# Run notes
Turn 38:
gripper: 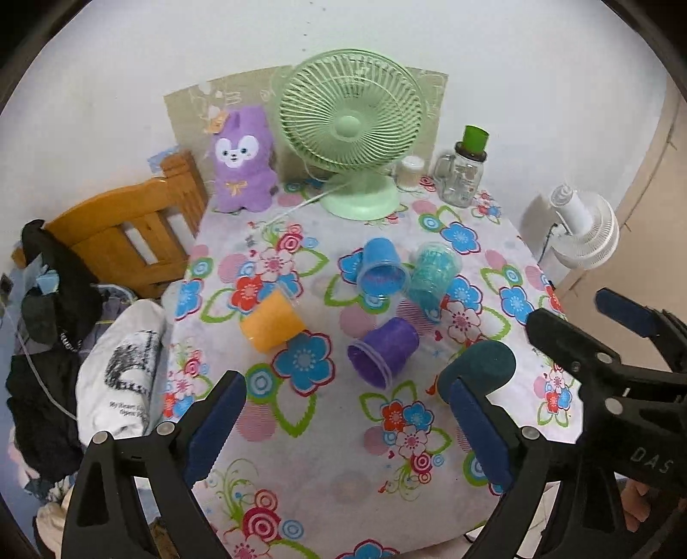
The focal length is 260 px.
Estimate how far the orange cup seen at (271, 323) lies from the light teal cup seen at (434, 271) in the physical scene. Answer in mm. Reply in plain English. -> The light teal cup seen at (434, 271) and the orange cup seen at (271, 323) sit about 234 mm from each other.
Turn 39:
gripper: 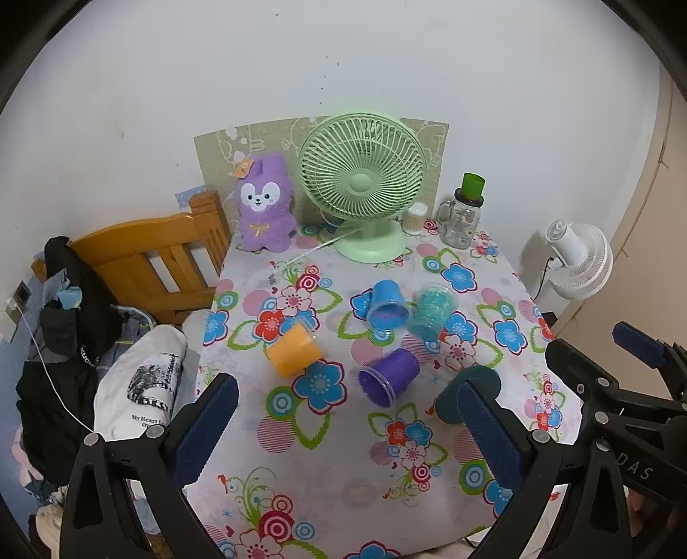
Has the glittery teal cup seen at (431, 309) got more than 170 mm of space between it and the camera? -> yes
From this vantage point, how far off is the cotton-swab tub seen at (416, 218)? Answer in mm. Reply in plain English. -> From where the picture was taken, the cotton-swab tub seen at (416, 218) is about 618 mm away.
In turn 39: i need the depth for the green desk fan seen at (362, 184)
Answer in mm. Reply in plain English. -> The camera sees the green desk fan seen at (362, 184) at a depth of 394 mm.
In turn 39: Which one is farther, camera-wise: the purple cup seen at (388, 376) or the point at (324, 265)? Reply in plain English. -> Checking the purple cup seen at (388, 376) against the point at (324, 265), the farther from the camera turns out to be the point at (324, 265).
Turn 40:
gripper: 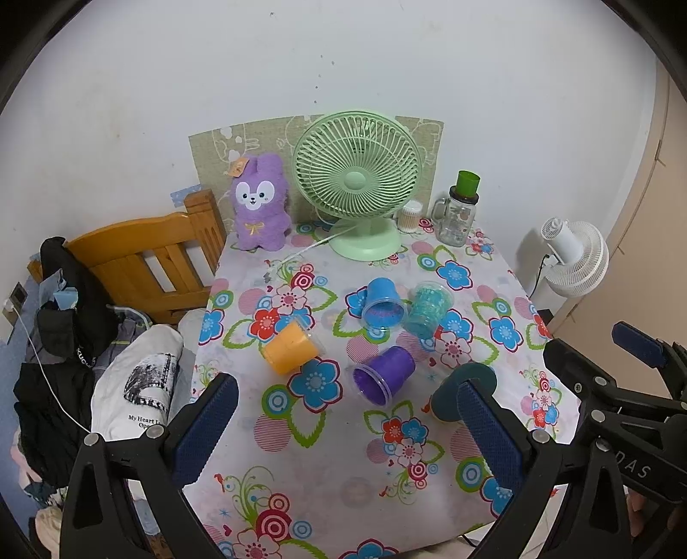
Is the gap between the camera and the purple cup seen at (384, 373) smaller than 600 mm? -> yes
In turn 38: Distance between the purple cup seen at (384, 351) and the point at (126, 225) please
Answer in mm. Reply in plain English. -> Straight-line distance, the purple cup seen at (384, 351) to the point at (126, 225): 766 mm.
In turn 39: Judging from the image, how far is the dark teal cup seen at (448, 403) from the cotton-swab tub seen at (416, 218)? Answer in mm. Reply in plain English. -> A string stretched from the dark teal cup seen at (448, 403) to the cotton-swab tub seen at (416, 218) would measure 453 mm.
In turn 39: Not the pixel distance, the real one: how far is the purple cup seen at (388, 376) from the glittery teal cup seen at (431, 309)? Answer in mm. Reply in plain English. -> As the crow flies, the purple cup seen at (388, 376) to the glittery teal cup seen at (431, 309) is 148 mm.
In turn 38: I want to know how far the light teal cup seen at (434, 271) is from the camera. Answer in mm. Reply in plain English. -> From where the picture was taken, the light teal cup seen at (434, 271) is about 362 mm away.
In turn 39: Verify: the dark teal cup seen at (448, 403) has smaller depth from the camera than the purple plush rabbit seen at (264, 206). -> yes
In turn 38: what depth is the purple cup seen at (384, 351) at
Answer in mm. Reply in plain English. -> Seen from the camera, the purple cup seen at (384, 351) lies at a depth of 289 mm.
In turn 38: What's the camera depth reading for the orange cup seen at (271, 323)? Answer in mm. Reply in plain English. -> Measured from the camera, the orange cup seen at (271, 323) is 318 mm away.
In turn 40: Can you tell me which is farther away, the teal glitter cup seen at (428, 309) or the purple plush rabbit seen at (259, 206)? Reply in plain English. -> Between the teal glitter cup seen at (428, 309) and the purple plush rabbit seen at (259, 206), the one lying at greater depth is the purple plush rabbit.
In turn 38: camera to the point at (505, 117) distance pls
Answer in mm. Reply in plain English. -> The z-distance from the camera to the point at (505, 117) is 465 mm.
